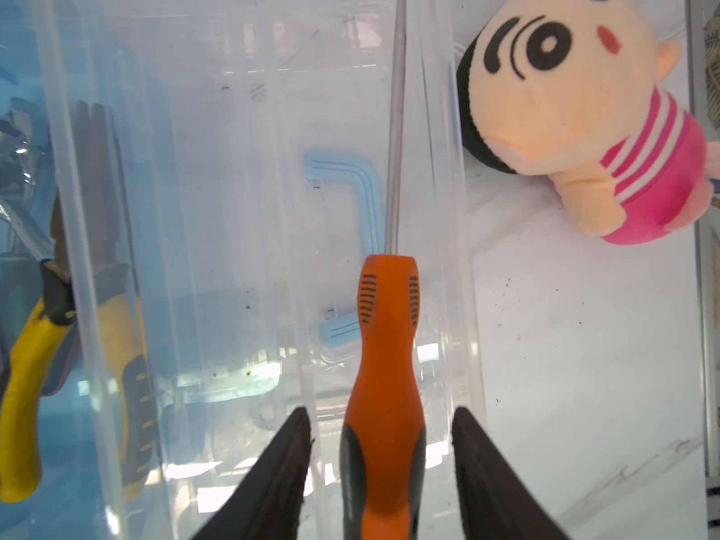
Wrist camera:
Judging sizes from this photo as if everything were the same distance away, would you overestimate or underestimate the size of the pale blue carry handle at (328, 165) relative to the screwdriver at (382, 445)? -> Underestimate.
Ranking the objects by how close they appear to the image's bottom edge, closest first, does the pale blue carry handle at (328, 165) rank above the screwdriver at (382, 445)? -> No.
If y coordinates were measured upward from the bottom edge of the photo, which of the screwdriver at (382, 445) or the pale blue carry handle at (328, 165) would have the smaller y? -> The screwdriver.
